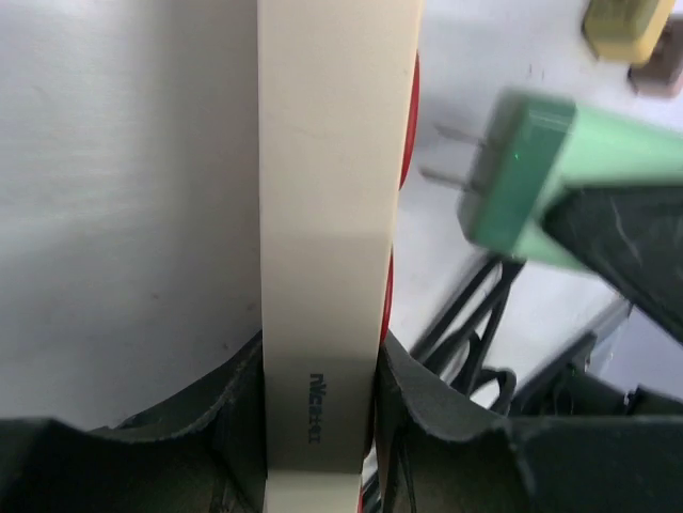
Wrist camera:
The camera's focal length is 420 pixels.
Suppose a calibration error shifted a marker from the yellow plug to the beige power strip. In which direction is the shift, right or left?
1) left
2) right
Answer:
1
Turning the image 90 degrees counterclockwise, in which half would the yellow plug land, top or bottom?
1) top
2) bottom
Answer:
1
